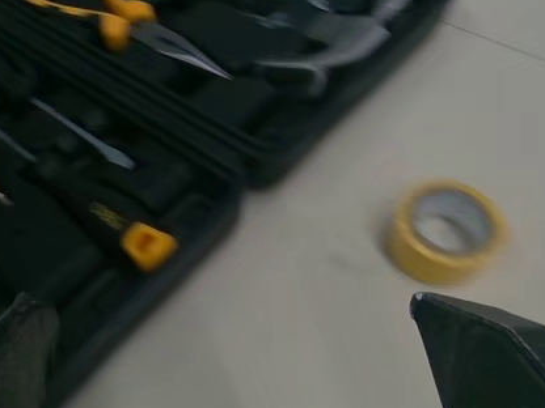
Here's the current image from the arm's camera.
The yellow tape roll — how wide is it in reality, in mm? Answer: 47 millimetres.
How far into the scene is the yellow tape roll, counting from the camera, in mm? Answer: 221 millimetres.
